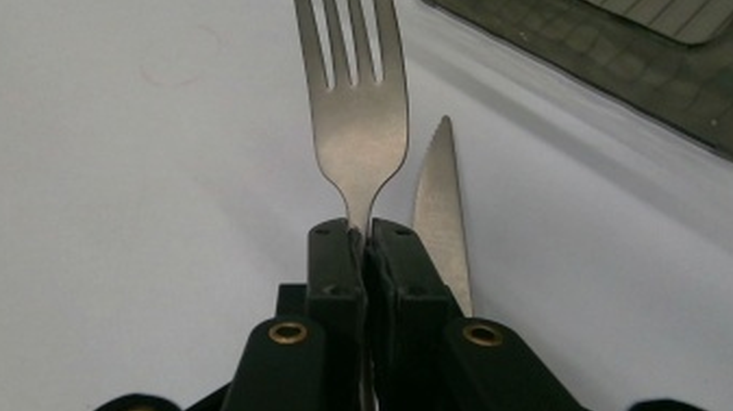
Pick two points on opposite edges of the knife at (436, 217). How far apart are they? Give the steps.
Physical size ≈ 1.7 cm
Edges: (413, 220), (463, 214)
Size in the image = √((463 − 413)² + (220 − 214)²) = 50 px
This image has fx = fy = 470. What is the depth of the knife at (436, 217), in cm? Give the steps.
Depth = focal length × physical size / size in the image = 470 × 1.7 / 50 = 16.0 cm
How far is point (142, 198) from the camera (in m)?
0.187
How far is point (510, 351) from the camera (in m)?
0.067
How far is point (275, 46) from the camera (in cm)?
21.2
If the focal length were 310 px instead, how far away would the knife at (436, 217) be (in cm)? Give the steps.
Depth = focal length × physical size / size in the image = 310 × 1.7 / 50 = 10.5 cm
